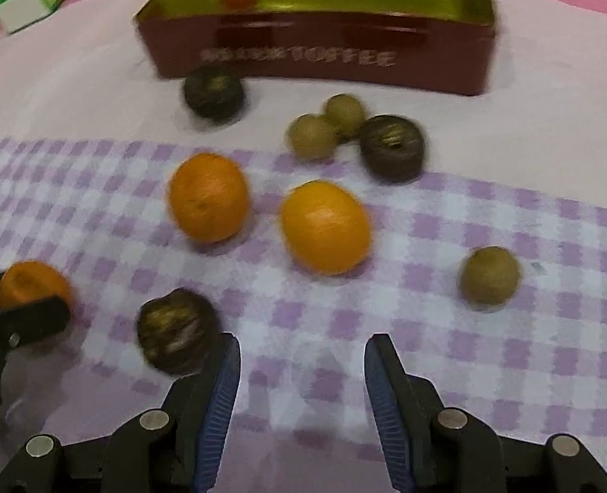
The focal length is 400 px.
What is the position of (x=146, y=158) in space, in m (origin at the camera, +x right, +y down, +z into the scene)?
(-0.095, -0.054, 0.223)

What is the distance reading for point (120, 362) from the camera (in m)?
0.17

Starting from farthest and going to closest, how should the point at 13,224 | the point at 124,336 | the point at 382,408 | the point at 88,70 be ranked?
the point at 88,70
the point at 13,224
the point at 124,336
the point at 382,408

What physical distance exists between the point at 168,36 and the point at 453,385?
0.841 feet

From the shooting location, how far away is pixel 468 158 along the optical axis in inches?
7.59

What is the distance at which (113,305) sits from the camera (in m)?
0.18

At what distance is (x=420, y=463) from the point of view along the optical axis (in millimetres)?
68

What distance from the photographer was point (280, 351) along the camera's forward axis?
162 millimetres

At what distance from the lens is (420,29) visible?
0.18 metres

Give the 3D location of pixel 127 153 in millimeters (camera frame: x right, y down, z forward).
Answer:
(-111, -58, 228)

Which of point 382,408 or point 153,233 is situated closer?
point 382,408

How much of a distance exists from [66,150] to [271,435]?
0.769 feet

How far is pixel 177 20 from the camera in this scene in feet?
0.69

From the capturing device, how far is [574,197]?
0.571ft

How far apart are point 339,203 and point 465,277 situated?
61mm

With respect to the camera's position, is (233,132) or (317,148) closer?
(317,148)

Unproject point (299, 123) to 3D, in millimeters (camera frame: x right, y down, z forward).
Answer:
(-2, -61, 191)

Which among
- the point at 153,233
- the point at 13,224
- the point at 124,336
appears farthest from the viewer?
the point at 13,224

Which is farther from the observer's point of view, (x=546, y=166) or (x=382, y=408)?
(x=546, y=166)

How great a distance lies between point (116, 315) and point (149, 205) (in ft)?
0.21

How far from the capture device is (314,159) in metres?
0.20

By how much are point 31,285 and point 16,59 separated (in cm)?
38.5

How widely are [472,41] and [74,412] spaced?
28.2 cm
